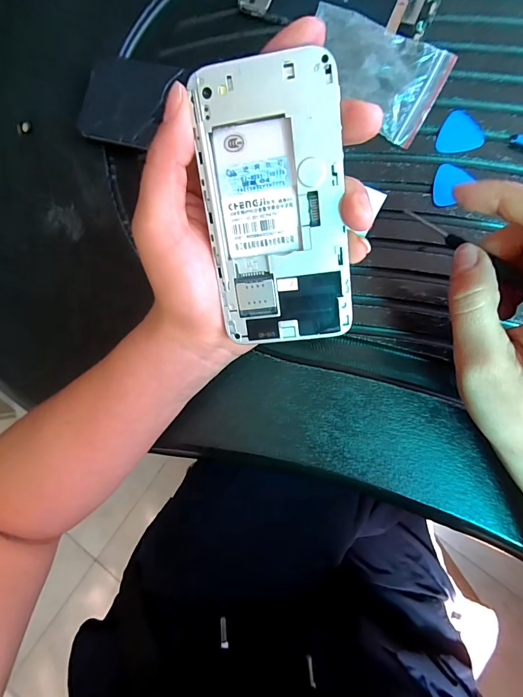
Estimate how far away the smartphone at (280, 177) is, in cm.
16.5
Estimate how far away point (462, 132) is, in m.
0.263
